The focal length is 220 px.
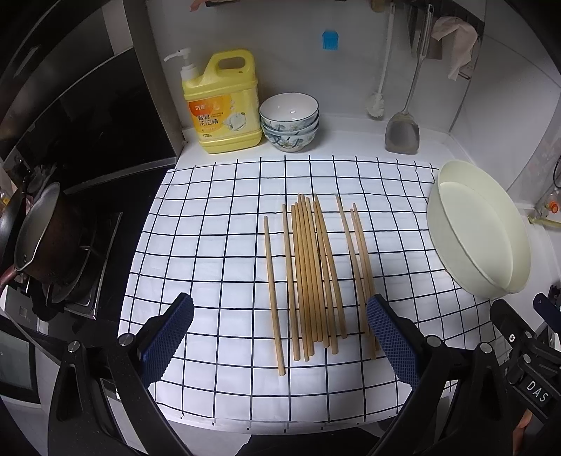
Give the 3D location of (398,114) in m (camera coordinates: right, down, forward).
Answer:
(0.262, -0.266, 0.371)

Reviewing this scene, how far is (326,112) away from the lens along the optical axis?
0.444m

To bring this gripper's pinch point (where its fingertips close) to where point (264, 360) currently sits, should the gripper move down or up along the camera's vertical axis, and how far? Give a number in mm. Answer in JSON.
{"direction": "down", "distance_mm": 122}

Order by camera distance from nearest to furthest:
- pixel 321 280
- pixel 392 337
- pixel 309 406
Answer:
pixel 392 337, pixel 309 406, pixel 321 280

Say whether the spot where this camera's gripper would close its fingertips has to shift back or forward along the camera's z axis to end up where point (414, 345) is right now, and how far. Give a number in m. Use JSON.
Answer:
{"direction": "back", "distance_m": 0.069}

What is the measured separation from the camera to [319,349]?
0.791ft

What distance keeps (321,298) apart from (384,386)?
154 mm

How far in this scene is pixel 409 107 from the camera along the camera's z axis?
403 mm

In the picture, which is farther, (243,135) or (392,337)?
(243,135)

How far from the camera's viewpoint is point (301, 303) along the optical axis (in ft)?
0.893

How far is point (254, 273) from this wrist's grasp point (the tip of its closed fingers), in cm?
17.4

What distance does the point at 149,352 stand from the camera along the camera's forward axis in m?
0.060

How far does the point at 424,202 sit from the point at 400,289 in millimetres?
198

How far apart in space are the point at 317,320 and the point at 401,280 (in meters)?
0.142

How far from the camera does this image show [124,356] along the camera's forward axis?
0.052m

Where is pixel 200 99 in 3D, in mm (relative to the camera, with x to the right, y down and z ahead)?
(-147, -246, 316)

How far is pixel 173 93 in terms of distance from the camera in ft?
1.202

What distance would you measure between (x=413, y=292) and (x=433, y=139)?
1.573ft

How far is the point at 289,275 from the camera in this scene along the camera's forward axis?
0.959 ft

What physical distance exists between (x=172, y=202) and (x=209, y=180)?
0.275ft

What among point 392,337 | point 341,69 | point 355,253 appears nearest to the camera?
point 392,337

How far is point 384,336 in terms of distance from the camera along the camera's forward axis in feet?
0.278

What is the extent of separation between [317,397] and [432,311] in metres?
0.208

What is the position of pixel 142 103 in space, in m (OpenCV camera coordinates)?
(-0.276, -0.262, 0.305)

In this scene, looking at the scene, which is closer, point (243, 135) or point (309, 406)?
point (309, 406)

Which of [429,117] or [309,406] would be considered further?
[429,117]

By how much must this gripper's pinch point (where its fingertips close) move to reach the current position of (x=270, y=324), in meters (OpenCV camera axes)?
(-0.012, 0.081, 0.129)
